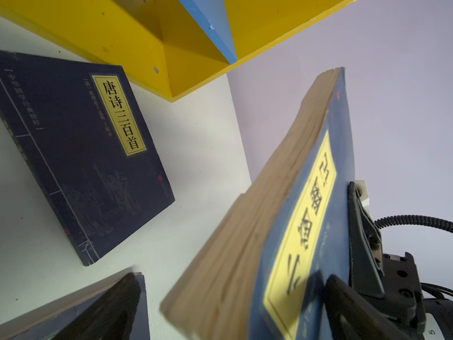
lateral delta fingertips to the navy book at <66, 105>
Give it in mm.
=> Looks like 170 mm left.
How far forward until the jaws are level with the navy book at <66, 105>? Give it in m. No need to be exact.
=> Estimated 0.14 m.
